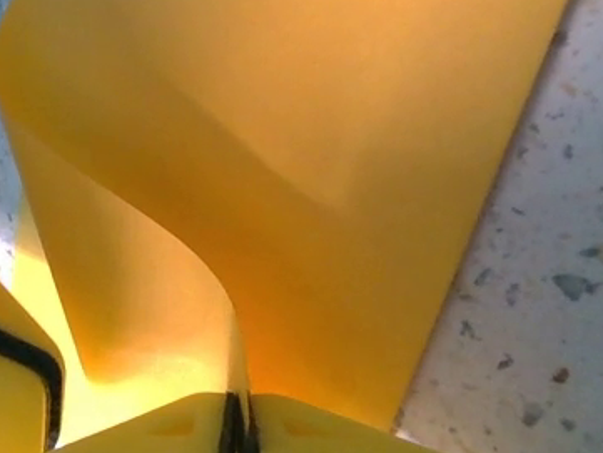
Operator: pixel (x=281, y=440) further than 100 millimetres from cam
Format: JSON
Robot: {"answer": false}
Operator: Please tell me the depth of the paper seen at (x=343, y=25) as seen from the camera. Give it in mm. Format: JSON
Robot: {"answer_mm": 90}
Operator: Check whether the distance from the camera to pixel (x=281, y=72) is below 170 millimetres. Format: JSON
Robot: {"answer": true}
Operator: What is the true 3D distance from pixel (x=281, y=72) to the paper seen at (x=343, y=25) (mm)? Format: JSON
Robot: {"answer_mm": 12}
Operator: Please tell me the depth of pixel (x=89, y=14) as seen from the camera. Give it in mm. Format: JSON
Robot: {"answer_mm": 116}
